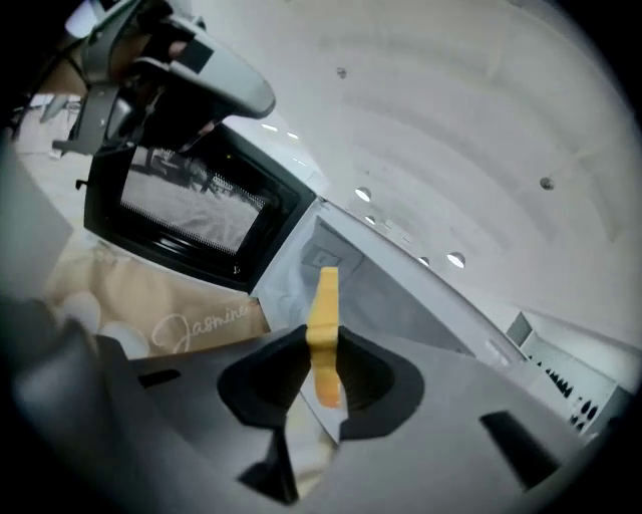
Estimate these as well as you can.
point column 421, row 189 depth (m) = 3.8
point column 416, row 190 distance from viewpoint (m) = 4.1
point column 431, row 154 depth value (m) = 2.6
point column 433, row 189 distance to camera (m) = 3.5
